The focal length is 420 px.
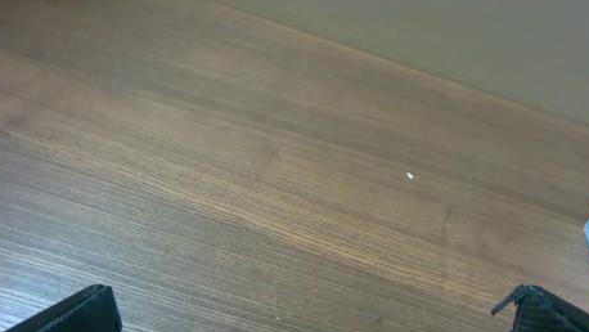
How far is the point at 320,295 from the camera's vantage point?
28.4cm

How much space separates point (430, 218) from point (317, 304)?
144 mm

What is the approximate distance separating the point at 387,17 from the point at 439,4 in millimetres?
71

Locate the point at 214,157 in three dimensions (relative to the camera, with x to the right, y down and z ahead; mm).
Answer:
(-69, -7, 366)

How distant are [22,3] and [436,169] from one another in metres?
0.511

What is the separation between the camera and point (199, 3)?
2.009 feet

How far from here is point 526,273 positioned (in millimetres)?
338

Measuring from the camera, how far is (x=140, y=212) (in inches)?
12.05

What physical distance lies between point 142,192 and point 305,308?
0.149 meters

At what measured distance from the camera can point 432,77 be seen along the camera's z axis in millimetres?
588

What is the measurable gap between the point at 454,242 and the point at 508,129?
0.251m

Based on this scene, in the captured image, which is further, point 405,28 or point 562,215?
point 405,28

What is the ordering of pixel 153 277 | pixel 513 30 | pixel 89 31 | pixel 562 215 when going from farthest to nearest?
pixel 513 30 → pixel 89 31 → pixel 562 215 → pixel 153 277

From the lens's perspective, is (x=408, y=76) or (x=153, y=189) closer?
(x=153, y=189)

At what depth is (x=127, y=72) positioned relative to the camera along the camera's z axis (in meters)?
0.437

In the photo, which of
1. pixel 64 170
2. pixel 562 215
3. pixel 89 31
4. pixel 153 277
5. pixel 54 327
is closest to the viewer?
pixel 54 327

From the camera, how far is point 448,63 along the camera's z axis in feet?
1.936

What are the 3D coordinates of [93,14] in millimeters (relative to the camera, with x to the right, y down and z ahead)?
(-243, -184, 515)

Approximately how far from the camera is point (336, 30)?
1.991ft

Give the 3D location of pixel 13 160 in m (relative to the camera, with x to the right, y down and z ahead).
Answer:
(-0.207, -0.004, 0.318)

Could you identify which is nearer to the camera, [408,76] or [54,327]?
[54,327]

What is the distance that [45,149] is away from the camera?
333mm

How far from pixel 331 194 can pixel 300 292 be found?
10.3cm
